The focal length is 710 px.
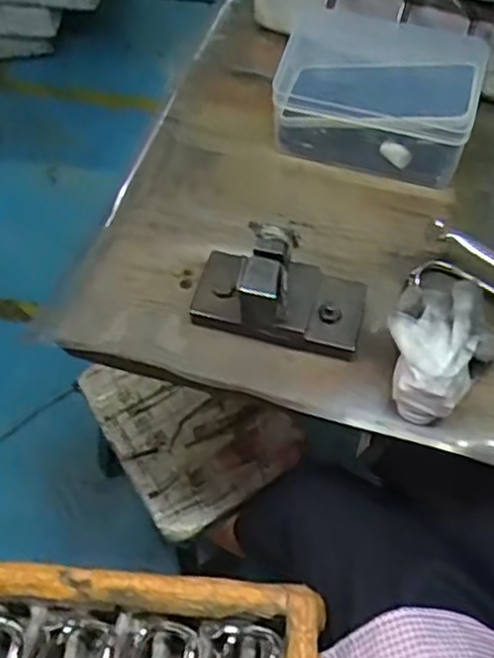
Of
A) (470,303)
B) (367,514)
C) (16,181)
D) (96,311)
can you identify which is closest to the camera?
(470,303)

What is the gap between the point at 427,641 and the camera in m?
0.52

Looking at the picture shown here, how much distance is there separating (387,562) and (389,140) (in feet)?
1.19

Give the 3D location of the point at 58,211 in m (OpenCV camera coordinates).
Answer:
(-0.467, -0.294, 1.765)

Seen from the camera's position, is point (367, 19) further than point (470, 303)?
Yes

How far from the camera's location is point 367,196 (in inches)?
25.33

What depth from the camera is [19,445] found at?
1339 millimetres

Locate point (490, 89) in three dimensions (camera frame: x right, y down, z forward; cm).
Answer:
(24.6, -24.2, 69.0)

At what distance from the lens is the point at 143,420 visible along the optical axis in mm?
962

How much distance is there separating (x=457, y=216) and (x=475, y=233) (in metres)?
0.04

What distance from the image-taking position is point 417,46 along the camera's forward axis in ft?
2.10

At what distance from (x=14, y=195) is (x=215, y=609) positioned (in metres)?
1.43

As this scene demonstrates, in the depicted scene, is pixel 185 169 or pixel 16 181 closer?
pixel 185 169

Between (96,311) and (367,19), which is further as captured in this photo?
(367,19)

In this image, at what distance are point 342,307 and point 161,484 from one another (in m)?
0.46

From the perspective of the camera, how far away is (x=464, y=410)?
53.1cm

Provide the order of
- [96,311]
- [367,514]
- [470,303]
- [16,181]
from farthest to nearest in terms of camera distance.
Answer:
[16,181]
[367,514]
[96,311]
[470,303]

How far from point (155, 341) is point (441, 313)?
21.9 cm

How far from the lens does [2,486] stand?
1.33 meters

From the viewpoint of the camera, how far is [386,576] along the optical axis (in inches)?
22.91

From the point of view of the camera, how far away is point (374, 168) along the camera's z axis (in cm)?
65.6

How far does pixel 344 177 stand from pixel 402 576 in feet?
1.16

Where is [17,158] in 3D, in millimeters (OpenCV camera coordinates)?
(-573, -427, 1771)
